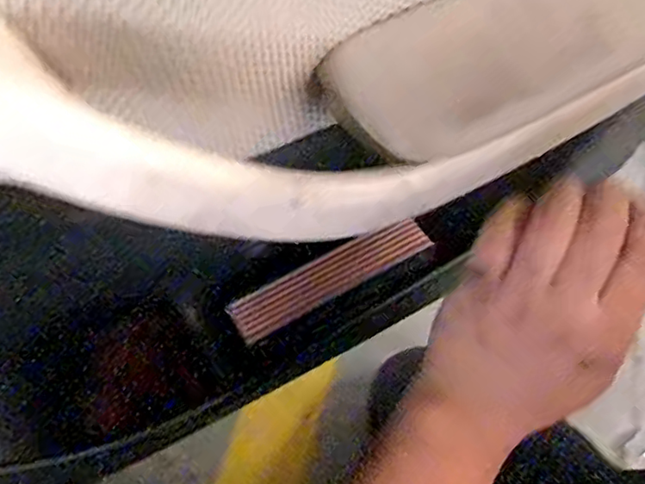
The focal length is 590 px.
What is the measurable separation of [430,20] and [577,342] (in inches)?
7.15

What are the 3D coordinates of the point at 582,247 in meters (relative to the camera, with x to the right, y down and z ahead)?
(0.118, 0.003, 0.264)

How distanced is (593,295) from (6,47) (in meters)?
0.25

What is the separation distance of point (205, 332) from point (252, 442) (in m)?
0.37

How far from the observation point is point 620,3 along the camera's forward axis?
1.068 feet

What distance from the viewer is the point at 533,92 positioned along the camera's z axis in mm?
316

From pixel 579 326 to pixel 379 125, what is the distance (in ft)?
0.45

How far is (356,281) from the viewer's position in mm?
493

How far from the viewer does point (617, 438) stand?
3.134ft

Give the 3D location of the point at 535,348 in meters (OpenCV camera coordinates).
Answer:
(0.100, 0.050, 0.273)

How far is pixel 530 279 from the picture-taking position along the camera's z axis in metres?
0.27

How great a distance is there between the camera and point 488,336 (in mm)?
283

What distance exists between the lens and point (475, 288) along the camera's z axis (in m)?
0.28

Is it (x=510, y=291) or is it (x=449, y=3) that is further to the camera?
(x=449, y=3)

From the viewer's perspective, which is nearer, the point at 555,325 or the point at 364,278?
the point at 555,325

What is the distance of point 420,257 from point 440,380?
204 millimetres

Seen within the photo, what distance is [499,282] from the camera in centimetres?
27.3

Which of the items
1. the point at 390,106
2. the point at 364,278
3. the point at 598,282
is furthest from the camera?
the point at 364,278

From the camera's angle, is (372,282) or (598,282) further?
(372,282)

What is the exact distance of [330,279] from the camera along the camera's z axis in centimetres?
48.8

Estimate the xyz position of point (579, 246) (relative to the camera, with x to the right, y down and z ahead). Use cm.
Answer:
(11.6, 0.2, 26.4)

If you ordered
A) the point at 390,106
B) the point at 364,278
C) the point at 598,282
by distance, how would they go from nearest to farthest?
the point at 598,282 → the point at 390,106 → the point at 364,278

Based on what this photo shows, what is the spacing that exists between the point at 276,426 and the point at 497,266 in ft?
1.94
